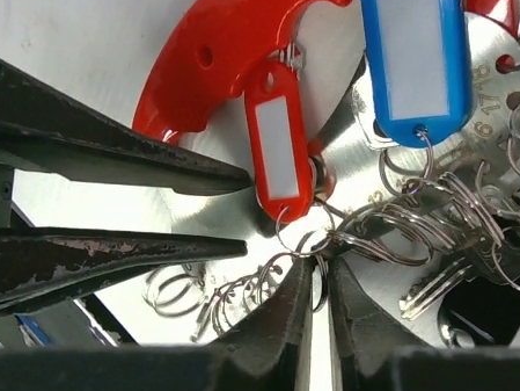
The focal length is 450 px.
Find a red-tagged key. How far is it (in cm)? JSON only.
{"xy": [284, 178], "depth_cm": 13.3}
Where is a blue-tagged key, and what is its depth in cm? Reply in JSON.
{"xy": [412, 14], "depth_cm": 9.8}
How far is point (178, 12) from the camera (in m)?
0.148
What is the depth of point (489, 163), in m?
0.108
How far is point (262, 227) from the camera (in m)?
0.160
